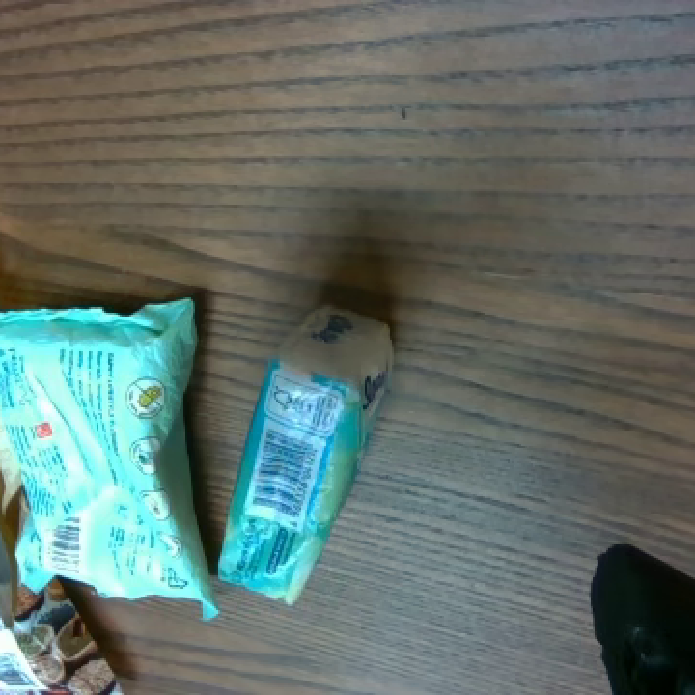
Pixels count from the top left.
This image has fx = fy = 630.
Prompt: The teal packet at column 327, row 379: how wide?
Response: 0.030 m

Prompt: Roughly how long would you say the teal packet at column 327, row 379 is?
Response: 0.083 m

